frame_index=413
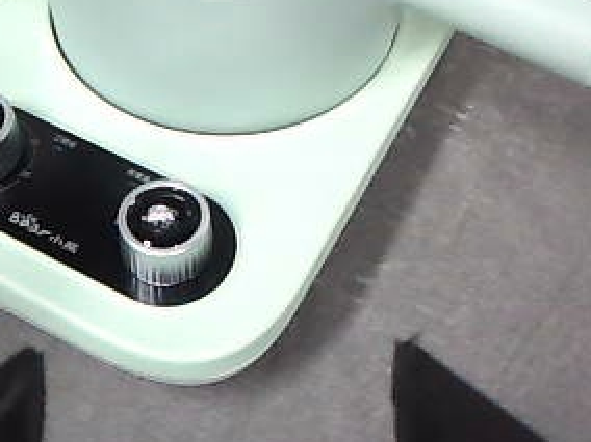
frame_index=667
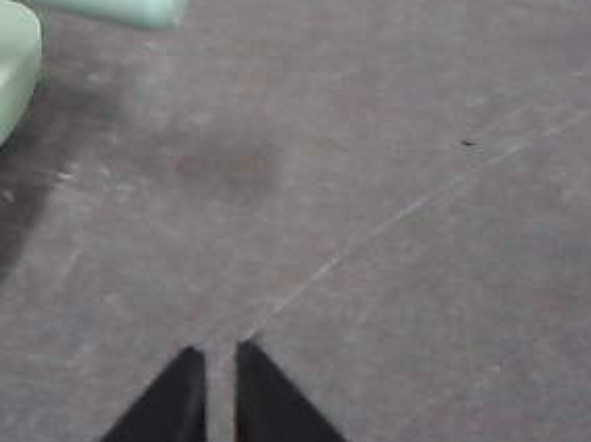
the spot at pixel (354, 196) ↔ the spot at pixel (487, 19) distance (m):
0.252
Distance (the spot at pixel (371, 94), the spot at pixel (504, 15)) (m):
0.171
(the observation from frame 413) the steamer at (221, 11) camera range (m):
0.315
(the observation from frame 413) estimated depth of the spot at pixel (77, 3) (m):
0.343
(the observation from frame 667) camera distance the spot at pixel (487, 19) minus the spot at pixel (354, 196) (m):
0.200
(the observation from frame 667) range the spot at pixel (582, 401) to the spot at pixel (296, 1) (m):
0.348
